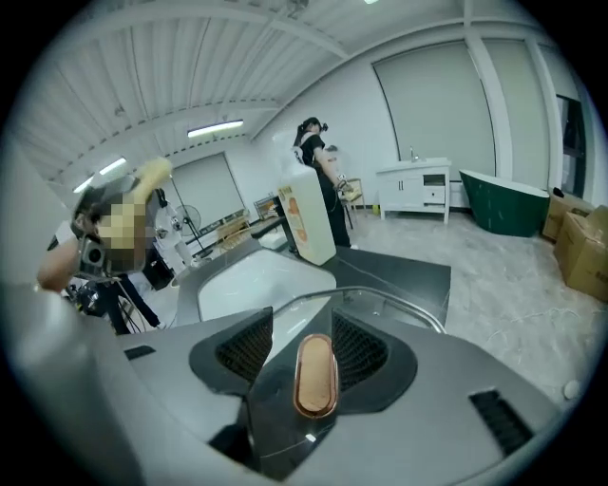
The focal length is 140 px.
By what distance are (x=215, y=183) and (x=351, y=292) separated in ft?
16.717

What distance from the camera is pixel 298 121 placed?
2.795 meters

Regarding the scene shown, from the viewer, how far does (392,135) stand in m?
1.836

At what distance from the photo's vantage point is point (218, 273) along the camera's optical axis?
51.1cm

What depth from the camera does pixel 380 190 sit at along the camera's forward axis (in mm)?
1950

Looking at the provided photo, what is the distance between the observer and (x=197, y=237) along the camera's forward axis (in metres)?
3.581

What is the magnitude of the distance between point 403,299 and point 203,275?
2.209 ft

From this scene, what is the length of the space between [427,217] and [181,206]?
5.596 metres

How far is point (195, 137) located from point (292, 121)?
255.9 centimetres

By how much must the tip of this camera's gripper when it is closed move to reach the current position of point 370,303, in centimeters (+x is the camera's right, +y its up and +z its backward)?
(11.9, -5.4, -11.2)

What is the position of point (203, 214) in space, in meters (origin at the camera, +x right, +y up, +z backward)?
(-3.099, 0.802, -3.901)

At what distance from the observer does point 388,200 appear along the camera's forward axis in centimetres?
195.5

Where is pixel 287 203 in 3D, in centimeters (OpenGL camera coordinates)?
(-3.8, 8.4, -32.3)

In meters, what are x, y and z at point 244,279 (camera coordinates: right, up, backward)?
(-0.187, -0.126, -0.428)

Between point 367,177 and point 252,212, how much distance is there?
3929 millimetres

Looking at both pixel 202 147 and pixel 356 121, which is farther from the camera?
pixel 202 147

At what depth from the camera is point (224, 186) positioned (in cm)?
420.7

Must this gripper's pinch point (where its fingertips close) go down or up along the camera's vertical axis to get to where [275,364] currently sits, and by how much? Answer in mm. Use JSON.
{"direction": "down", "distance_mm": 130}

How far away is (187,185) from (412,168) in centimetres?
530.3

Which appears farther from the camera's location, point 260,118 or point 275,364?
point 260,118

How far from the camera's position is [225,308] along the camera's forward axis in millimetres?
329

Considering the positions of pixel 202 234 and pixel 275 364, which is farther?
pixel 202 234

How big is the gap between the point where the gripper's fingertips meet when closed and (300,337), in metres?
0.139

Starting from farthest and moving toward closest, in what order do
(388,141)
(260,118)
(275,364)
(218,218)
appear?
(218,218) → (260,118) → (388,141) → (275,364)

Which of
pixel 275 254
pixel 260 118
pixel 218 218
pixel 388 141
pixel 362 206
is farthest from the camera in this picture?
pixel 218 218

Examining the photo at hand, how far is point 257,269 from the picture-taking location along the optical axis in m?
0.461

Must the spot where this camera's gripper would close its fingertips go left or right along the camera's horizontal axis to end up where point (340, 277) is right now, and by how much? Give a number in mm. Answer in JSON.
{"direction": "right", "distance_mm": 86}
